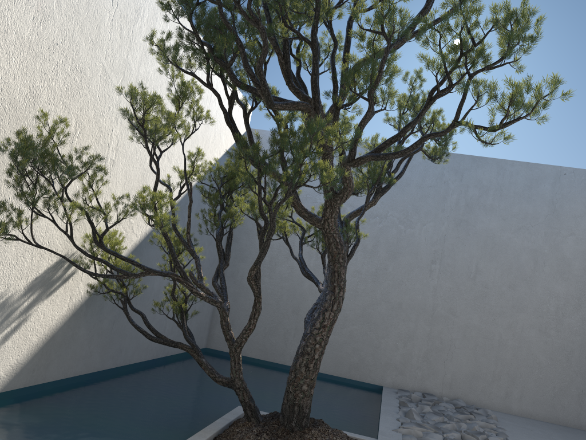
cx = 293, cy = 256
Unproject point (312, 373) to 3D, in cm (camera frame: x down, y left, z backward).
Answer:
(66, -11, -287)

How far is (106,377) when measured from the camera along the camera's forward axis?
392 cm

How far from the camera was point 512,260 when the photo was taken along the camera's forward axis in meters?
5.57

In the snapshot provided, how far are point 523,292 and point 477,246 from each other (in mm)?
687

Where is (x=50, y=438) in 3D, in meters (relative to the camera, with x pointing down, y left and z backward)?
(0.89, 1.19, -2.49)

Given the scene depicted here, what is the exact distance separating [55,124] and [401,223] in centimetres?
412

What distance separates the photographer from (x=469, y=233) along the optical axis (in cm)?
569

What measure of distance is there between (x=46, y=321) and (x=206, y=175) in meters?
2.52

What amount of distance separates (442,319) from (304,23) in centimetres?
359

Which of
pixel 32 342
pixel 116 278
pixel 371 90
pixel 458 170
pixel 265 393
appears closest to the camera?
pixel 371 90

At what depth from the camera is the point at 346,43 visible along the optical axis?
274cm

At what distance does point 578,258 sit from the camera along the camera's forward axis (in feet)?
17.9

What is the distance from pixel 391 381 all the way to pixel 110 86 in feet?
13.6

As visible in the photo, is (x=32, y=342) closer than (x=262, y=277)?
Yes

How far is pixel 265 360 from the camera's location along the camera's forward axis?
19.6 feet

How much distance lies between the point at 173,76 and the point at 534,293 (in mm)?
4367

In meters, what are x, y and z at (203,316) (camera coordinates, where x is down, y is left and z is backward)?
(0.69, 1.04, -5.87)

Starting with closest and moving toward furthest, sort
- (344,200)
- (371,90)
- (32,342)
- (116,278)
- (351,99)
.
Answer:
(371,90), (351,99), (116,278), (344,200), (32,342)

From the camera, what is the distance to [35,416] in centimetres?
277

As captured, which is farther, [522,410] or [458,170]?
[458,170]

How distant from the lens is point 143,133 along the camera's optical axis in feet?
8.94

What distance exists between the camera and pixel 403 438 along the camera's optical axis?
3.55 m

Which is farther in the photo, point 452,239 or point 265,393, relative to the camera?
point 452,239
